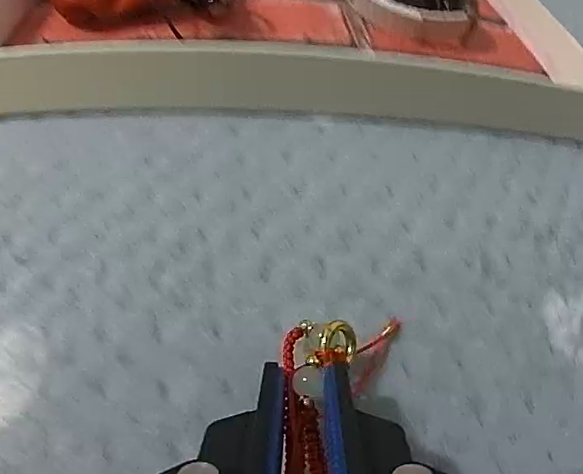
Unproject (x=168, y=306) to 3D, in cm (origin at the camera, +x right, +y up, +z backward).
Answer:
(-3.8, -2.1, -15.5)

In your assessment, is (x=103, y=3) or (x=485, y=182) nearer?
(x=485, y=182)

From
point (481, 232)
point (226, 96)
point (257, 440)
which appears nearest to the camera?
point (257, 440)

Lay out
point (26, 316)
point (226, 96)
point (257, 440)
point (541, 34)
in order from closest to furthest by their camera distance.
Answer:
point (257, 440) < point (26, 316) < point (226, 96) < point (541, 34)

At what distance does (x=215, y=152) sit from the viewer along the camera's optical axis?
0.203 metres

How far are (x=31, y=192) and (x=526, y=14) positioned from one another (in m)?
0.314

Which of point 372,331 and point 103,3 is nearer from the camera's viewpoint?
point 372,331

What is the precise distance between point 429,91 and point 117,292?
15.2 centimetres

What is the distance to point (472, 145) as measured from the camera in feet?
0.731

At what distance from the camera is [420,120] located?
0.227 meters

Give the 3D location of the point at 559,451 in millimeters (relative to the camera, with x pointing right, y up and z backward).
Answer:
(82, -65, -133)

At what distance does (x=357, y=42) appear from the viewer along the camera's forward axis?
27.2 cm

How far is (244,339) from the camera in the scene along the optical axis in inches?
5.92

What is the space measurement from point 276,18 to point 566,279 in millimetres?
211

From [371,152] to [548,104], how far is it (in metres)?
0.095

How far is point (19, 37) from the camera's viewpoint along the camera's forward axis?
0.252m

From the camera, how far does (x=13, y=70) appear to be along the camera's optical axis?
0.190m

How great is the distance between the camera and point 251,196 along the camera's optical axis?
0.618 feet

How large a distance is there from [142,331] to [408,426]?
8.2 centimetres

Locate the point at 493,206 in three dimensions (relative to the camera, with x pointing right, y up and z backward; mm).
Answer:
(82, 13, -198)

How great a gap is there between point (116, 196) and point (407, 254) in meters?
0.108

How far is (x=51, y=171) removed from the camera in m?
0.189

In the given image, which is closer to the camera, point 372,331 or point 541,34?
point 372,331
